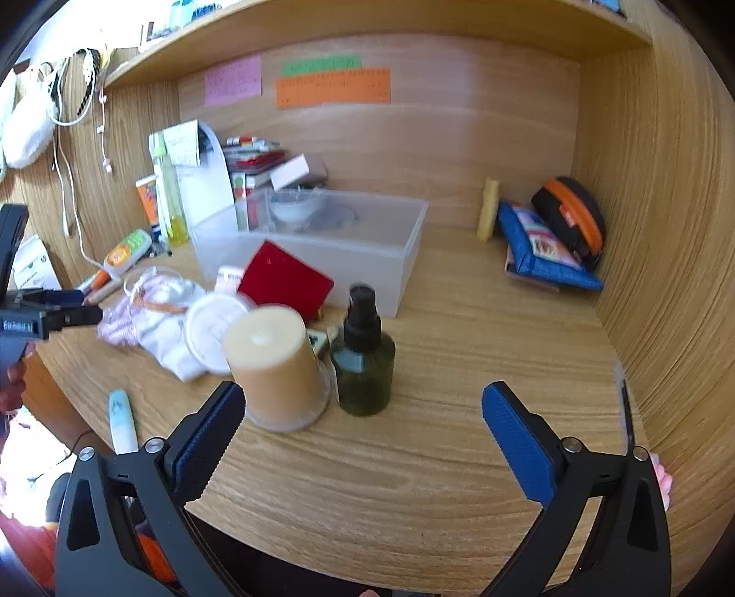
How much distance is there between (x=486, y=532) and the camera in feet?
0.379

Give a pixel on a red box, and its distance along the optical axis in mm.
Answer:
(285,280), 246 mm

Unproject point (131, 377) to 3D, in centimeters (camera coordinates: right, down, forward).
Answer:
(-22.7, 7.0, 20.2)

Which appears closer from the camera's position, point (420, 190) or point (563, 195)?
point (563, 195)

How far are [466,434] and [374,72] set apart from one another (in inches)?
19.63

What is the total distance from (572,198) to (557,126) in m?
0.171

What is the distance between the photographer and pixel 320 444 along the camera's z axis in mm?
172

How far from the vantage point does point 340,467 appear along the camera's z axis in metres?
0.158

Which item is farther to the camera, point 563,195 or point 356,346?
point 563,195

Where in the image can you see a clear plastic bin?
(322, 244)

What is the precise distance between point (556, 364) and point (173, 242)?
600mm

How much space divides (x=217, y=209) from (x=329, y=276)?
297 millimetres

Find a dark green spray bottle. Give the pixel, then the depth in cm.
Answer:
(363,358), 16.3 cm

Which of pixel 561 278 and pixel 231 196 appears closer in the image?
pixel 561 278

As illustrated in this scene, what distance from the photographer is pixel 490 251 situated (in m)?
0.399

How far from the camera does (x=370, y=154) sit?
0.435 metres

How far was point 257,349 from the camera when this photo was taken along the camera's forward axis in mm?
151

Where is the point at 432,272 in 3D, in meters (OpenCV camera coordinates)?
(0.087, -0.043, 0.348)

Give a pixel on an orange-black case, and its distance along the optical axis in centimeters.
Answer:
(574,216), 26.0 centimeters

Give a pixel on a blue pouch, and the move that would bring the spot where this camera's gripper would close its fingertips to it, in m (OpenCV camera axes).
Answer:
(542, 248), offset (0.211, -0.104, 0.153)

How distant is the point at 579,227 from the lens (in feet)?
0.842

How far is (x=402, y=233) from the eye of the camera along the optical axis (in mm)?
381

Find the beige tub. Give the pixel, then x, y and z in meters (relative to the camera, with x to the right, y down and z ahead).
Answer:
(276, 363), at (-0.047, 0.031, 0.145)
